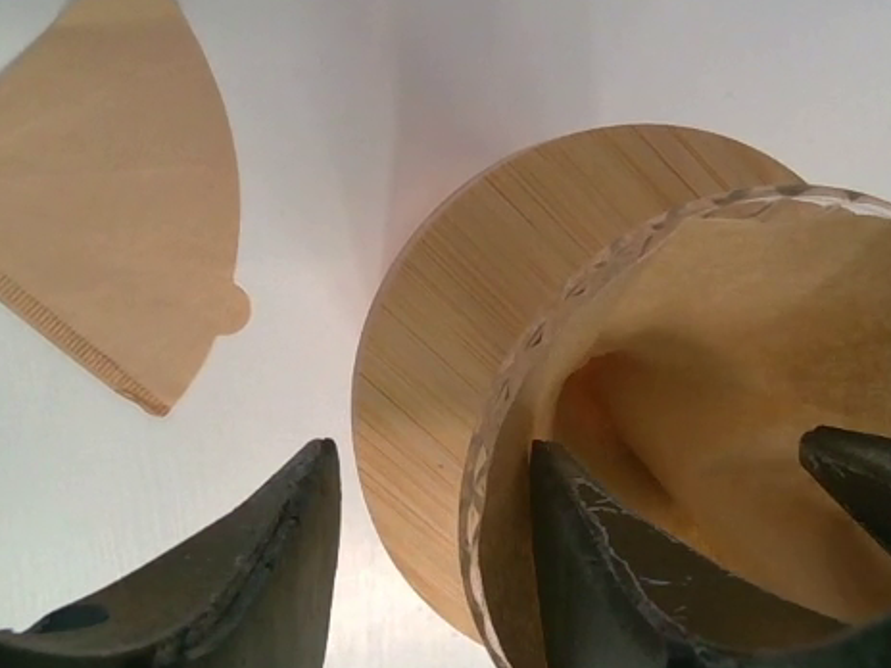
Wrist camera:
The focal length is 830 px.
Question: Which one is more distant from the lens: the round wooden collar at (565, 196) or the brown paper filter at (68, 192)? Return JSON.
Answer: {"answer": "brown paper filter"}

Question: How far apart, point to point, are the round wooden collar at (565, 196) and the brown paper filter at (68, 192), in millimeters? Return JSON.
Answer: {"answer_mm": 195}

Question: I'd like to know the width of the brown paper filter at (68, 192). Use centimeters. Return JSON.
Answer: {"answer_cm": 10}

